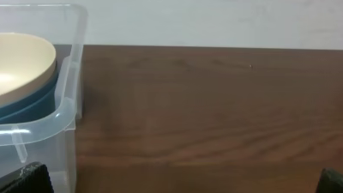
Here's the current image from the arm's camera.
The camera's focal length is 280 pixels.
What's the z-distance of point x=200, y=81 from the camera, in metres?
I'd estimate 0.500 metres.

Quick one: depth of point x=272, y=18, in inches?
About 23.3 inches.

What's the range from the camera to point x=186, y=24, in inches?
Its depth is about 23.1 inches.

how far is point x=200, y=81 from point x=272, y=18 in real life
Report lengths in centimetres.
roughly 24.0 centimetres

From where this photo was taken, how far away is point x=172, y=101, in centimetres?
Point x=172, y=101 sits about 44.0 centimetres away.

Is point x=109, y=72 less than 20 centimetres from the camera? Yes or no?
No.

